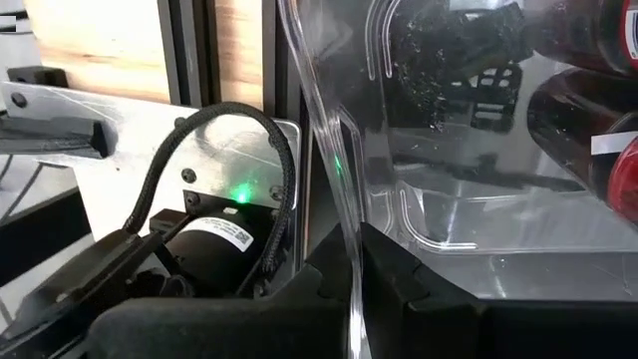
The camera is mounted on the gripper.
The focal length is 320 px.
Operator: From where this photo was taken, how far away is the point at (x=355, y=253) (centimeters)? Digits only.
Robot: 8.3
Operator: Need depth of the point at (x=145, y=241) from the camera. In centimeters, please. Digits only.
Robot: 14.5
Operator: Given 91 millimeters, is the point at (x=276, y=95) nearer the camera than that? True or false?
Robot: false
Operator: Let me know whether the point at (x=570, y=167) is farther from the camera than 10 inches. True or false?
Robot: false
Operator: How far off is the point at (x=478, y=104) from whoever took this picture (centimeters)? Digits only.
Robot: 16.2
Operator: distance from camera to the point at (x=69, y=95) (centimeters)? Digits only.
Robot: 20.3
